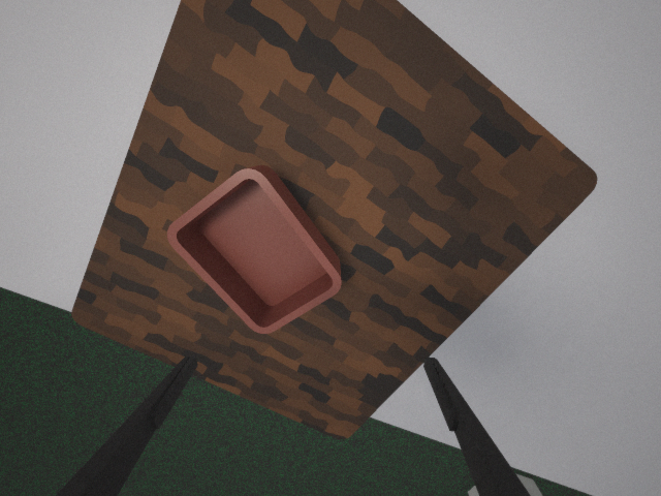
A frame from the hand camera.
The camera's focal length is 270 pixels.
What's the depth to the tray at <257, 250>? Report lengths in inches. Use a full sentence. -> The camera sees the tray at <257, 250> at a depth of 10.5 in.
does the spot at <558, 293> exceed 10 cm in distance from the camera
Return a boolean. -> True
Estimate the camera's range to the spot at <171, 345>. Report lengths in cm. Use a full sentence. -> In this image, the depth of the spot at <171, 345> is roughly 31.2 cm.
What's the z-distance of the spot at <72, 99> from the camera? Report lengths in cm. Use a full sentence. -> The spot at <72, 99> has a depth from the camera of 22.4 cm.
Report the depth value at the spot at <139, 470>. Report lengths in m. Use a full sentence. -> The spot at <139, 470> lies at roughly 1.679 m from the camera.
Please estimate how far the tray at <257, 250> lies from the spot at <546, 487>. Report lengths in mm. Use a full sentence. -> As the crow flies, the tray at <257, 250> to the spot at <546, 487> is 2583 mm.
